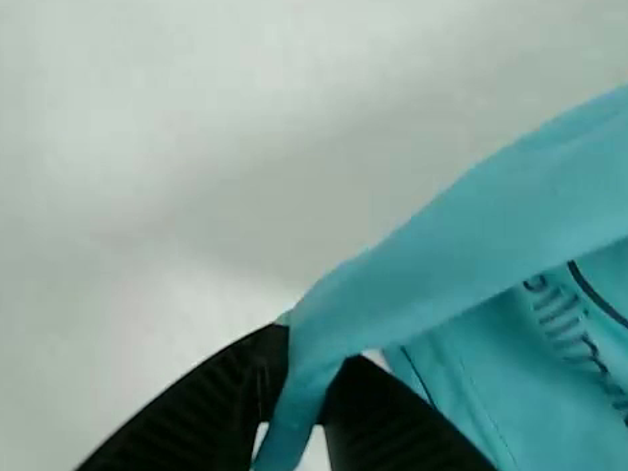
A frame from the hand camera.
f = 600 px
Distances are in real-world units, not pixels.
Q1. If I drew a straight line from point (210, 198) to point (150, 232), how long would it be?
A1. 1.2 in

Q2. From the viewpoint of this shot, is point (218, 131) under 4 in away? (yes/no)
A2. No

Q3. How far into the scene is point (126, 442), counting from the camera?
A3. 3.7 in

